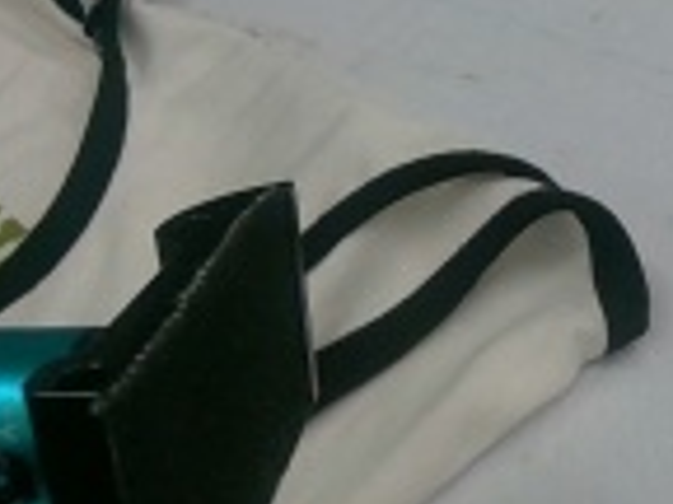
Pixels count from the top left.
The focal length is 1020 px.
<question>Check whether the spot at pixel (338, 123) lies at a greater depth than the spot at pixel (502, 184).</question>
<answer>yes</answer>
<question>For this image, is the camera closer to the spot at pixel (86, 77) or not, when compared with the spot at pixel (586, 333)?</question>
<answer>no</answer>
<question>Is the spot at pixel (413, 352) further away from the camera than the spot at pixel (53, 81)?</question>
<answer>no</answer>
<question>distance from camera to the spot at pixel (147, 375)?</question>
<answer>7.7 centimetres</answer>
